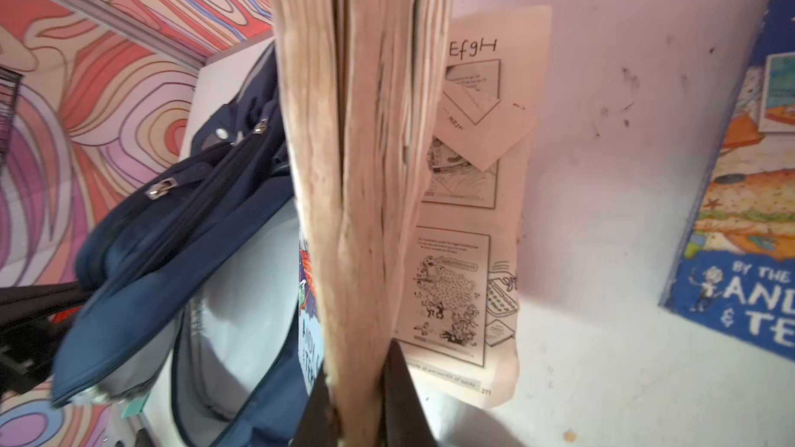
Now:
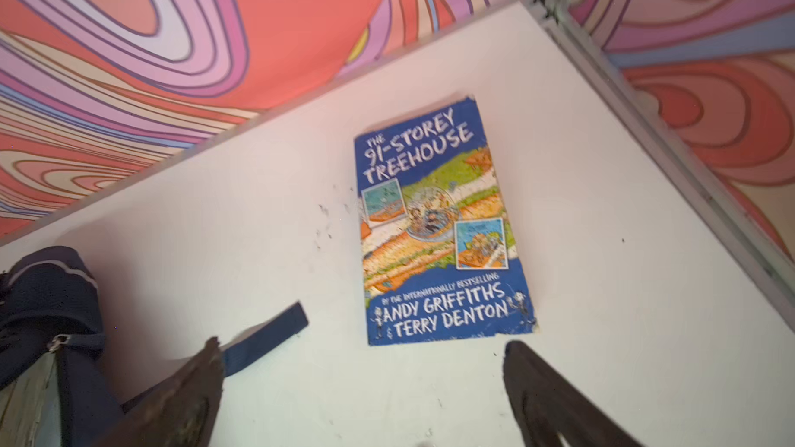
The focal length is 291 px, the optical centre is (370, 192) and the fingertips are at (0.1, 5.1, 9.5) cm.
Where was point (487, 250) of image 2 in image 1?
out of view
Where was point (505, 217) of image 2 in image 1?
out of view
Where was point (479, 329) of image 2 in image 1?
out of view
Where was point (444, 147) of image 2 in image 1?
out of view
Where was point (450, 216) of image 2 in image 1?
out of view
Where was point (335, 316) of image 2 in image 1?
[599, 245]
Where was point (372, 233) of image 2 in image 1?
[762, 144]
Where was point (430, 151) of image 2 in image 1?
out of view
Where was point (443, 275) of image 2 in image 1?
out of view
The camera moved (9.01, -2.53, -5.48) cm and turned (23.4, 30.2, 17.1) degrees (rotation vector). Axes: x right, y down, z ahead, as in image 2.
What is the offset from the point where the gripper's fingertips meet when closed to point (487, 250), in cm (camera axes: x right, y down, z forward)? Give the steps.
In image 1: out of view, so can't triangulate
Depth ≈ 24.7 cm
Right of the camera ≈ 10.0 cm
Down from the camera ≈ 4.6 cm
Offset = (right, down, depth) − fingertips = (10.0, 4.6, 24.7) − (0.1, 5.1, 9.5) = (9.9, -0.5, 15.2) cm
Would closing now pinch that exact spot? no
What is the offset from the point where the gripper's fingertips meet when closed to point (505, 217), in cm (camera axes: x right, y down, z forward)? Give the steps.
In image 1: out of view, so can't triangulate
Depth ≈ 25.3 cm
Right of the camera ≈ 11.7 cm
Down from the camera ≈ 2.0 cm
Offset = (right, down, depth) − fingertips = (11.7, 2.0, 25.3) − (0.1, 5.1, 9.5) = (11.6, -3.1, 15.8) cm
Would closing now pinch that exact spot? no
